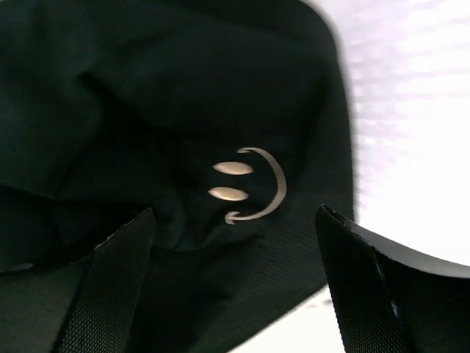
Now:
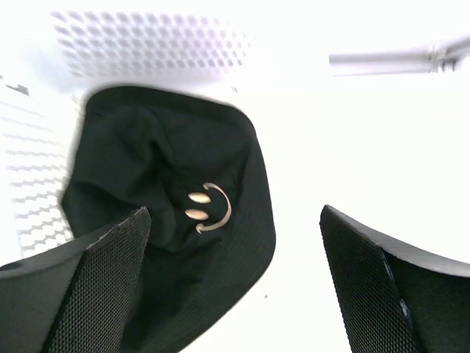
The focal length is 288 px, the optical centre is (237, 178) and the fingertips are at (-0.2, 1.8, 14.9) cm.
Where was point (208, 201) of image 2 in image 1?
[248, 173]
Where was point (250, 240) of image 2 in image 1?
[312, 235]
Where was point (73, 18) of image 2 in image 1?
out of view
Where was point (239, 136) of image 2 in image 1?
[304, 60]
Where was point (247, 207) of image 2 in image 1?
[312, 184]
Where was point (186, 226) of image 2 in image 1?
[210, 212]
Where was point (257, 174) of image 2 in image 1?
[335, 132]
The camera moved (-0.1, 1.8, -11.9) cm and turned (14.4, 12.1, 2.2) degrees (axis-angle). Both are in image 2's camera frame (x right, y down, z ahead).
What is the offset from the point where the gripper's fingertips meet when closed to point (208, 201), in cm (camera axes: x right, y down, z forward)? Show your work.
Match in image 1: (248, 173)
Lens distortion: small
Corrected for the turn = (248, 173) rotated by (-14.4, -12.1, -2.2) degrees = (187, 248)
Shift in y = 248 - 201 = 47 px
Pixels from centre = 248 - 178 = 70 px
Depth = (focal length * move down - pixels from centre * move ahead) / shift = (288 * 1.8 - 70 * (-11.9)) / 47 = (518.4 - (-833)) / 47 = 1351.4 / 47 = 28.8 cm
Right of the camera = (x - centre x) * depth / focal length = (208 - 237) * 28.8 / 288 = -2.9 cm
Down from the camera = (y - centre y) * depth / focal length = (201 - 178) * 28.8 / 288 = 2.3 cm
From the fingertips = (right, down, depth) - fingertips = (-2.9, 2.3, 28.8) - (-0.2, 1.8, 14.9) = (-2.7, 0.5, 13.9) cm
Between the fingers? no
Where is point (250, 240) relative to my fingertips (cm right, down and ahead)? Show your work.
Match in image 1: (312, 235)
Lens distortion: small
Corrected for the turn = (312, 235) rotated by (-14.4, -12.1, -2.2) degrees = (256, 311)
Shift in y = 311 - 240 = 71 px
Pixels from centre = 311 - 178 = 133 px
Depth = (focal length * move down - pixels from centre * move ahead) / shift = (288 * 1.8 - 133 * (-11.9)) / 71 = (518.4 - (-1582.7)) / 71 = 2101.1 / 71 = 29.6 cm
Right of the camera = (x - centre x) * depth / focal length = (250 - 237) * 29.6 / 288 = 1.3 cm
Down from the camera = (y - centre y) * depth / focal length = (240 - 178) * 29.6 / 288 = 6.4 cm
From the fingertips = (right, down, depth) - fingertips = (1.3, 6.4, 29.6) - (-0.2, 1.8, 14.9) = (1.5, 4.6, 14.7) cm
Between the fingers? no
